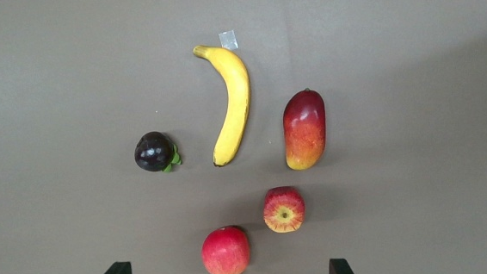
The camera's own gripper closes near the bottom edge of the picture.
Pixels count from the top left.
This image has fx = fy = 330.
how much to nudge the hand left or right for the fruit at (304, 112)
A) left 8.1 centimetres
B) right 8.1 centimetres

B) right 8.1 centimetres

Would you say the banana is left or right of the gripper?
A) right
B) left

B) left

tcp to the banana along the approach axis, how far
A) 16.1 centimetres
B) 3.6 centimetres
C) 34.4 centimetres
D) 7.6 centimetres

C) 34.4 centimetres

